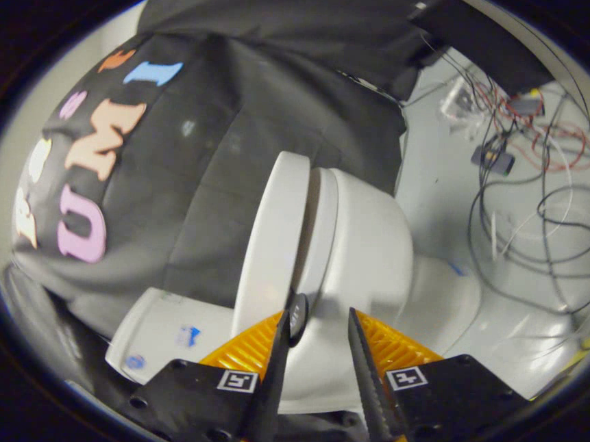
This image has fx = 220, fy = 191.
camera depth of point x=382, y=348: 8.2 centimetres
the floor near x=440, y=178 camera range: 54.9 centimetres
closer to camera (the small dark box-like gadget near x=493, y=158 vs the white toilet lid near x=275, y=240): the white toilet lid
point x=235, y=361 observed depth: 7.7 centimetres
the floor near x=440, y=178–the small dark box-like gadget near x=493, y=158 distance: 20.3 centimetres
